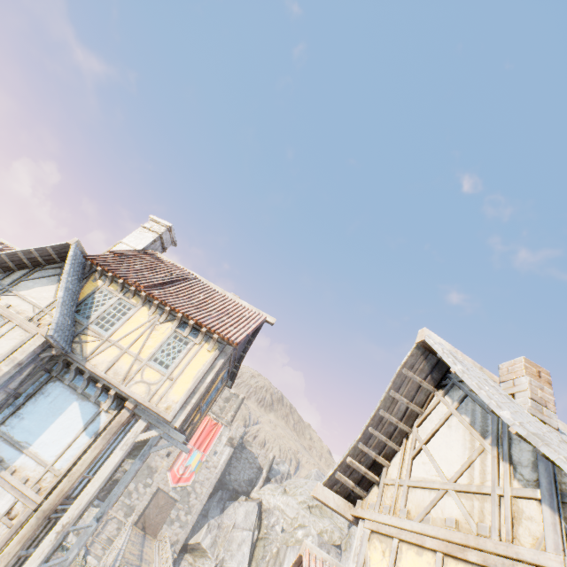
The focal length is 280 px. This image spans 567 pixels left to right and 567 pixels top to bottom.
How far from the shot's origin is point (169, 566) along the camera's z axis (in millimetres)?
21953

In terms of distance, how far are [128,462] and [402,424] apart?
139 feet

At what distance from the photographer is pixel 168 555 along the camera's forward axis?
24.4m

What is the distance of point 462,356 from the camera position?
5.52 meters

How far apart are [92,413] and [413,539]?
8.95 m

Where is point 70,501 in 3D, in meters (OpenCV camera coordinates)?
(-6.52, 6.69, 8.68)

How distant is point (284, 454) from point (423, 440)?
79.3 metres

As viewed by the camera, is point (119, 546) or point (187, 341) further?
point (119, 546)

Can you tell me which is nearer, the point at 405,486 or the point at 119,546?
the point at 405,486

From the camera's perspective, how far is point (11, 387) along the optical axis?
8125 mm

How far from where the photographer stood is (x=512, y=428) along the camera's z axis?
314 cm

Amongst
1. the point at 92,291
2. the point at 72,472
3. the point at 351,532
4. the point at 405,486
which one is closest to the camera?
the point at 405,486

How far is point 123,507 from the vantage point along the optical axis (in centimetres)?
3269

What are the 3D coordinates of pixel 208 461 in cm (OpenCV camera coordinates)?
(-998, 2367, 3778)

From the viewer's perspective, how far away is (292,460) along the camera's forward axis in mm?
73375

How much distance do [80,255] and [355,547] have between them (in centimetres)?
1179

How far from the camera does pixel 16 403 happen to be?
8.41m

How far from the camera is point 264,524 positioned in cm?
3634

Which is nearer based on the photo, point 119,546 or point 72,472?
point 72,472

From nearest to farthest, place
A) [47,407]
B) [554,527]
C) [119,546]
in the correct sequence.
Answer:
[554,527] < [47,407] < [119,546]

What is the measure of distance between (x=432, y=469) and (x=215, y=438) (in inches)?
1617

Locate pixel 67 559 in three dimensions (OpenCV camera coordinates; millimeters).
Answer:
(-6432, 8229, 8453)

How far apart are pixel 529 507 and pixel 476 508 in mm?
675
